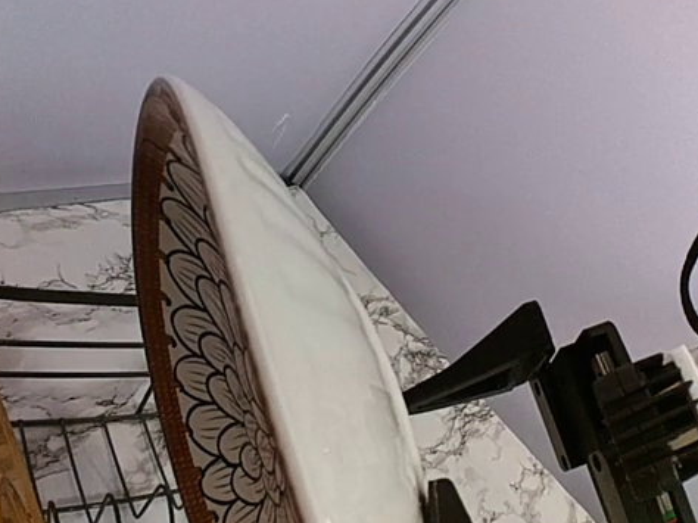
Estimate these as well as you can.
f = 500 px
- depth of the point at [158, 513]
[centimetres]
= 28.9
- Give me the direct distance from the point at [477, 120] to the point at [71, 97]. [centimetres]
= 48.2
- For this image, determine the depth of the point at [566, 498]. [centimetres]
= 57.8
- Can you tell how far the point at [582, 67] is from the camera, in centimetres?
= 53.8
